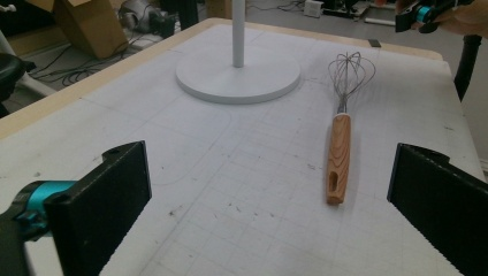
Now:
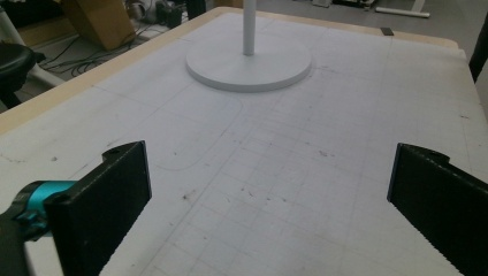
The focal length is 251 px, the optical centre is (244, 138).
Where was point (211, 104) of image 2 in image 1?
[200, 116]
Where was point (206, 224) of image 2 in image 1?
[192, 242]
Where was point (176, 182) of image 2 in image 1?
[163, 197]
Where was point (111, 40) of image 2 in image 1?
[103, 49]
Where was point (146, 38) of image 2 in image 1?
[139, 47]
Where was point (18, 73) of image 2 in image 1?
[6, 82]
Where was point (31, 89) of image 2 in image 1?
[21, 98]
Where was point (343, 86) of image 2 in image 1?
[331, 98]
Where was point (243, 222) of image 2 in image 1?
[230, 239]
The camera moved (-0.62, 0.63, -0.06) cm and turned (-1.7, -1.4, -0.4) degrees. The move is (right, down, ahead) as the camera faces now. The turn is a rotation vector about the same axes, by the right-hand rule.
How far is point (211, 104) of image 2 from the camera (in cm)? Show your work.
Same point in image 1: (200, 116)
Lens distortion: small
With the camera's turn undone = (200, 116) rotated by (1.7, 1.4, 0.4) degrees = (206, 108)
Parallax in x = 206 − 211 = -5 px, too small to triangulate
Estimated depth ≈ 33.4 cm
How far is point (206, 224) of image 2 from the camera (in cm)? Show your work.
Same point in image 1: (192, 242)
Lens distortion: small
With the camera's turn undone = (192, 242) rotated by (1.7, 1.4, 0.4) degrees = (198, 233)
Parallax in y = 233 − 224 = 9 px, too small to triangulate
Estimated depth ≈ 20.6 cm
